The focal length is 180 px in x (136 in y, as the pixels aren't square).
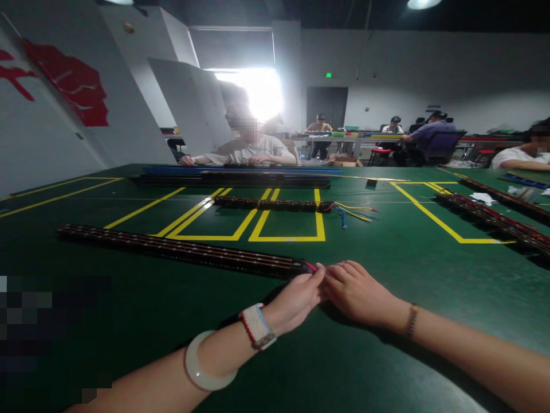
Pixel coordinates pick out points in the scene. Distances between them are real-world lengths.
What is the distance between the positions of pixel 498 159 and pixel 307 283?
6.603 ft

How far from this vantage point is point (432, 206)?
57.0cm

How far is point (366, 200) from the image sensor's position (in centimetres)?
64.4

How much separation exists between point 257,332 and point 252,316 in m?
0.023

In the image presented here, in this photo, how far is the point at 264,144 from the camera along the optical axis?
1247mm

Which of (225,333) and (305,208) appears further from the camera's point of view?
(305,208)

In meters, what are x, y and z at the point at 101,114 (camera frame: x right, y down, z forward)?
(-1.104, -0.804, 1.438)

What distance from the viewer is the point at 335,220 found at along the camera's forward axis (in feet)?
1.737

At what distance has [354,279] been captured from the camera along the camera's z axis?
27.4 centimetres

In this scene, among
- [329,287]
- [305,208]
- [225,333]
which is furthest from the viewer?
[305,208]

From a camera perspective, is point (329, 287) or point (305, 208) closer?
point (329, 287)

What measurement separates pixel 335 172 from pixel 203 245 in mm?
747

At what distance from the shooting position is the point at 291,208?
62.1 cm

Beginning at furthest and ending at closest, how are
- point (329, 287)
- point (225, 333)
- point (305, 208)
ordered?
point (305, 208)
point (329, 287)
point (225, 333)

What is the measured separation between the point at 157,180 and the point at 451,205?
116.3cm

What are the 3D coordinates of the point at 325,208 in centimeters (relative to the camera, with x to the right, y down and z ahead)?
(17.1, 0.8, 58.1)

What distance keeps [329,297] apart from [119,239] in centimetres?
50.4

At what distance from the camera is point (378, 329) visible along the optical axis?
0.765 feet

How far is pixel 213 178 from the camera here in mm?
853

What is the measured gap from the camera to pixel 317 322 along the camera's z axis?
284 mm

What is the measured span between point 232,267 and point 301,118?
5.705m

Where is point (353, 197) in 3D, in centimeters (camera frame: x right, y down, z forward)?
(32.0, -5.0, 68.0)
